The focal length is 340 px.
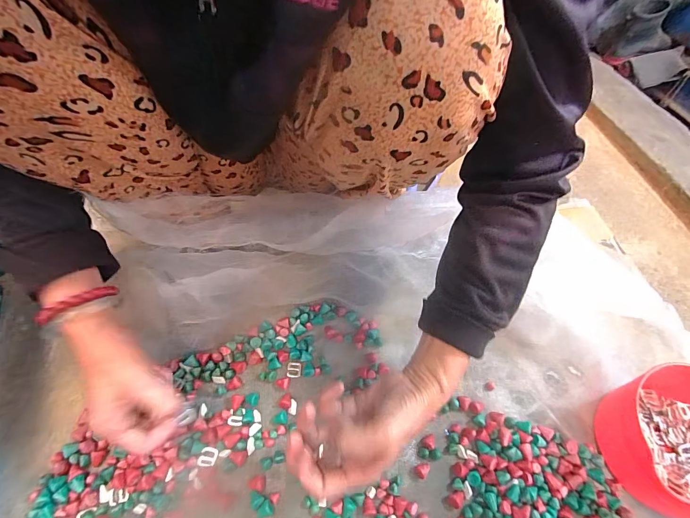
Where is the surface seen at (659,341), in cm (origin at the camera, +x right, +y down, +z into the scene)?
(41.7, 10.9, 45.2)

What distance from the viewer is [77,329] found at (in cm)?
28.7

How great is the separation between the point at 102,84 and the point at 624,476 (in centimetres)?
56.0

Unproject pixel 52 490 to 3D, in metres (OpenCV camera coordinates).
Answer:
(-0.286, 0.225, 0.332)

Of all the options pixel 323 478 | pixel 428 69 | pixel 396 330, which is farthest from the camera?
pixel 396 330

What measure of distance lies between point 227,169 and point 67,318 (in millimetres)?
194

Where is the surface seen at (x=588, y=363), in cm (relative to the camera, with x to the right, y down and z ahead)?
(31.6, 13.5, 44.2)

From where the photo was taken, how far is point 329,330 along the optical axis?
1.482ft

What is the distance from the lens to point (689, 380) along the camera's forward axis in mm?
389

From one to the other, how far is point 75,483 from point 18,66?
0.378m

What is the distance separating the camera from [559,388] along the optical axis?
1.410 feet

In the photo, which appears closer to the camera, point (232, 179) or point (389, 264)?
point (232, 179)

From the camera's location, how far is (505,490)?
36.2 cm

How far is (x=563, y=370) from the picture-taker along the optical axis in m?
0.443

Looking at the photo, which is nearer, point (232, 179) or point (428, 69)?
point (428, 69)

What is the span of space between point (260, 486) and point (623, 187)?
3.422 ft

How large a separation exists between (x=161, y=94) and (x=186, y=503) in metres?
0.367

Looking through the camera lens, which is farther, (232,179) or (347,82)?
(232,179)

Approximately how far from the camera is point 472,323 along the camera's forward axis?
11.36 inches

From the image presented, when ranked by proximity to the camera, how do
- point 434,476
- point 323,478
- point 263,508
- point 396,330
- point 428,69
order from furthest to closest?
point 396,330 > point 434,476 > point 263,508 > point 323,478 > point 428,69

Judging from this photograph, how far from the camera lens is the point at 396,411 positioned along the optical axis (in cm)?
25.8

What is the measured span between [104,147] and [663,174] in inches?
45.54

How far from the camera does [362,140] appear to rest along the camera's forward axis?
192mm
